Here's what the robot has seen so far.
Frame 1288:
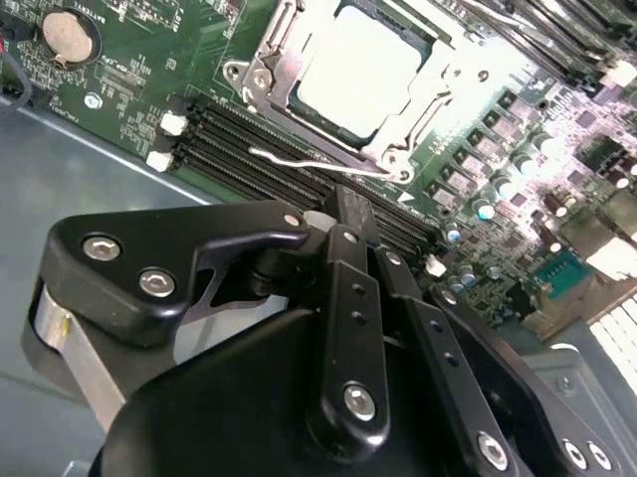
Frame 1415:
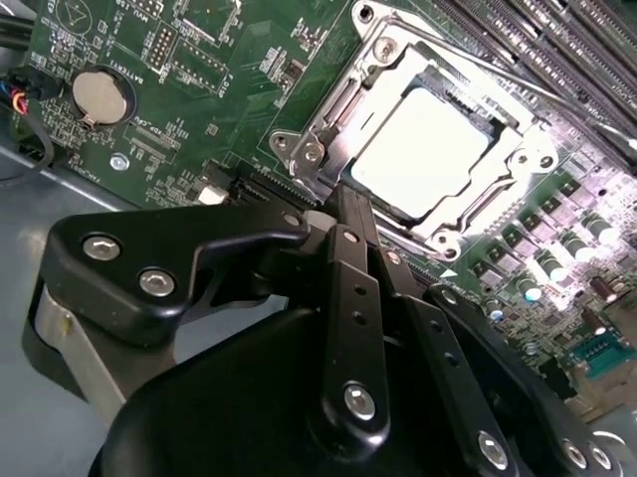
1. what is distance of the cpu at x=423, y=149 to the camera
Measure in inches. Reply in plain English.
The cpu at x=423, y=149 is at a depth of 6 inches.
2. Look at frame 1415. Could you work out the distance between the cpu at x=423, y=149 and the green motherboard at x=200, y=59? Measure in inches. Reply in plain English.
Between the cpu at x=423, y=149 and the green motherboard at x=200, y=59, the distance is 4 inches.
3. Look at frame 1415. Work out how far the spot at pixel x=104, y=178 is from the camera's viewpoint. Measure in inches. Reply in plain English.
The distance from the camera to the spot at pixel x=104, y=178 is 7 inches.
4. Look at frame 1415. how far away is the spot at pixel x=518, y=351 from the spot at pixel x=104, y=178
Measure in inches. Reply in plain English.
The spot at pixel x=104, y=178 and the spot at pixel x=518, y=351 sit about 9 inches from each other.
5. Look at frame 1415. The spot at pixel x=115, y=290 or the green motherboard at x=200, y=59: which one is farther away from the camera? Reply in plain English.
Between the green motherboard at x=200, y=59 and the spot at pixel x=115, y=290, the one that lies farther from the camera is the green motherboard at x=200, y=59.
